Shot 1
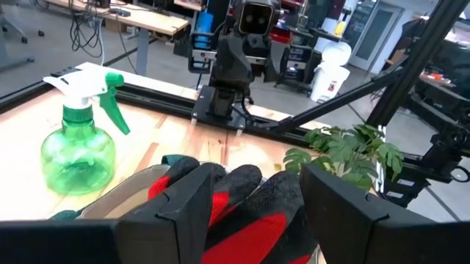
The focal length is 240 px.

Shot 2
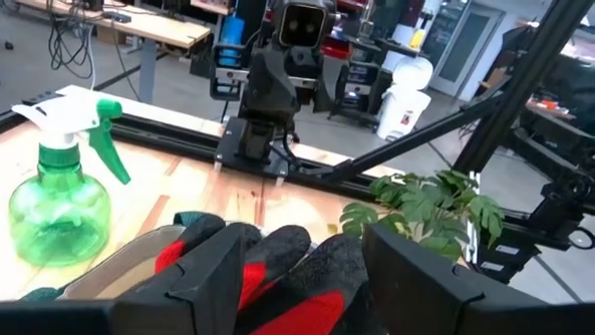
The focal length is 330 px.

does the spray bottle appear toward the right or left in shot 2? left
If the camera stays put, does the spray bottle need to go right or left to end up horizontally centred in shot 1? right
